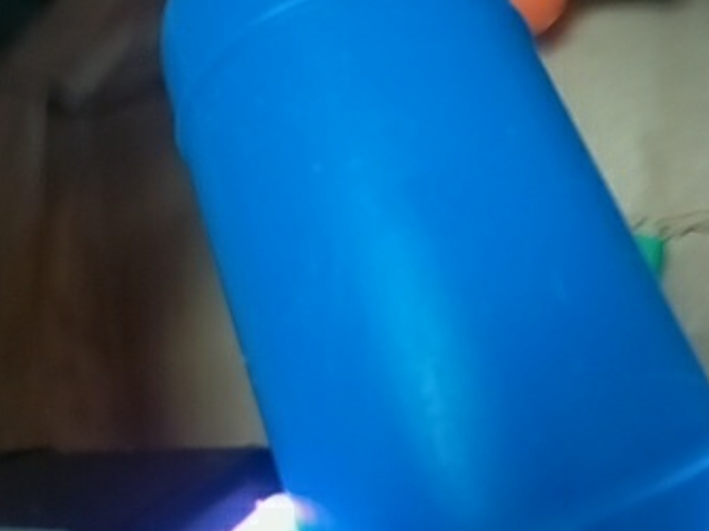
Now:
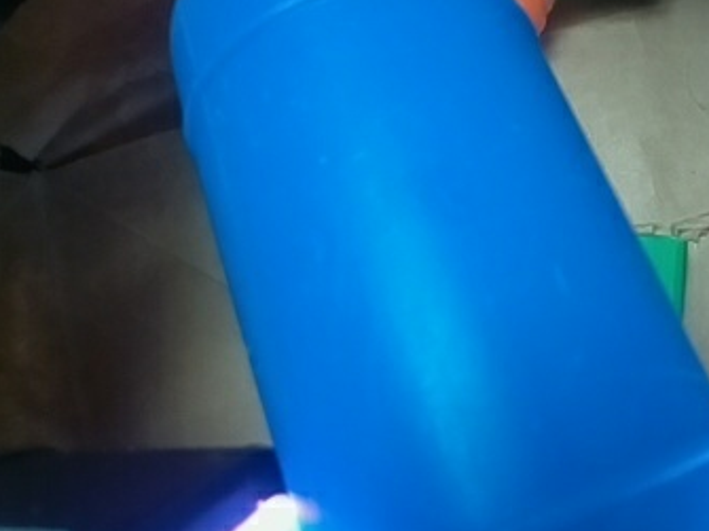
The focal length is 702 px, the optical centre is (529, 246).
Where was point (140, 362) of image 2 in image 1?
[163, 290]
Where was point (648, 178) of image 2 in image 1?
[643, 171]
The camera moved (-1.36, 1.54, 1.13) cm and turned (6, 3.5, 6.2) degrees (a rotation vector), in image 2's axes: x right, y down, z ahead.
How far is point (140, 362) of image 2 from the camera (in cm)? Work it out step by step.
Same point in image 1: (163, 290)
Lens distortion: too large to triangulate
Depth ≈ 18.2 cm
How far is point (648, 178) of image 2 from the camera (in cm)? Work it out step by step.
Same point in image 1: (643, 171)
Lens distortion: small
With the camera's turn undone = (643, 171) rotated by (-6, -3.5, -6.2) degrees = (594, 236)
Disparity in y = 236 − 178 = 58 px
Pixels from centre = 236 − 246 = -10 px
Depth = (focal length × move down − pixels from centre × move ahead) / disparity = (702 × 1.54 − (-10) × 1.13) / 58 = (1081.08 − (-11.3)) / 58 = 1092.38 / 58 = 18.8 cm
